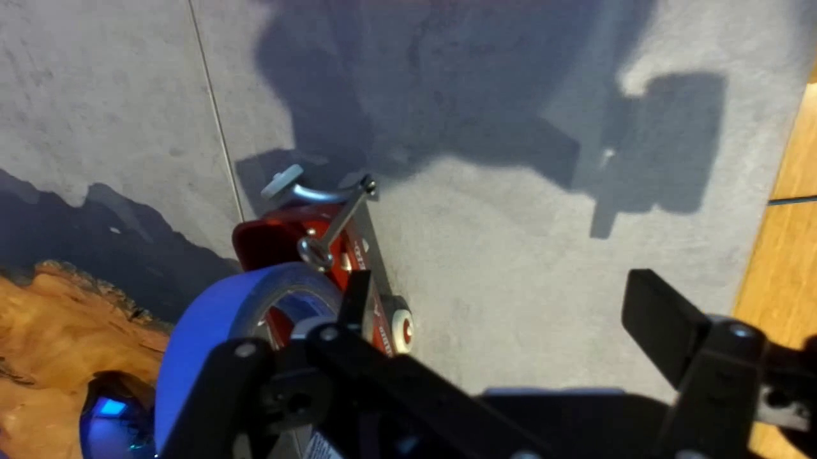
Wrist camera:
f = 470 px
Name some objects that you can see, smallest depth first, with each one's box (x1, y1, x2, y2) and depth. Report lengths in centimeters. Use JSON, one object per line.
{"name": "blue tape roll", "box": [154, 262, 341, 451], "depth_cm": 14.9}
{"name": "shiny dark blue object", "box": [79, 372, 156, 459], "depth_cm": 29.7}

